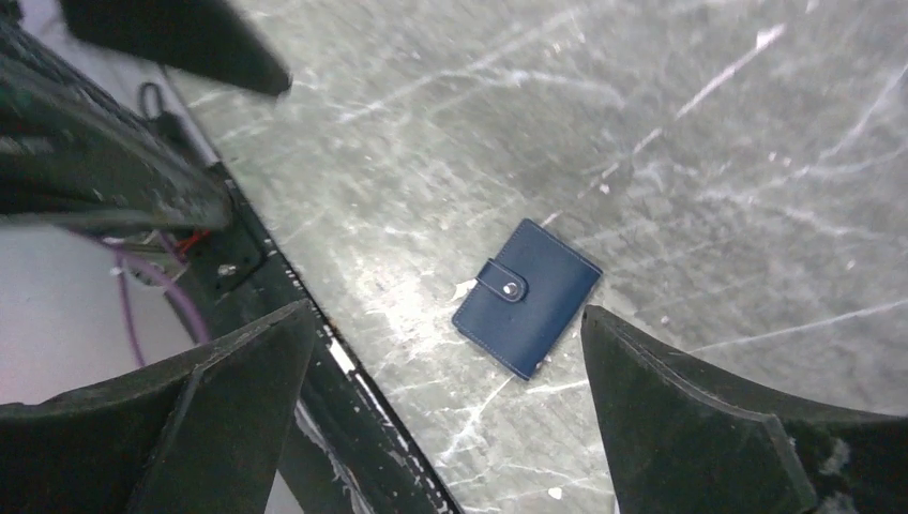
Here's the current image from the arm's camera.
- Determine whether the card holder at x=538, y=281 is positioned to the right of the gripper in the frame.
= Yep
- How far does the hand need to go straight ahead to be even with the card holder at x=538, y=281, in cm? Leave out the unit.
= 13.8
